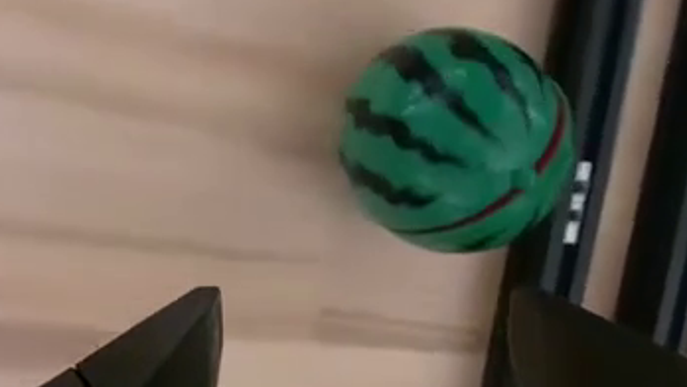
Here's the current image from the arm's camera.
Question: How wide must the gripper open to fit around the dark green striped ball @ (455, 139)?
(A) 6.0 cm
(B) 3.1 cm
Answer: A

Question: How far is the dark green striped ball @ (455, 139) from where the picture was taken?
(A) 15.5 cm
(B) 10.4 cm
Answer: A

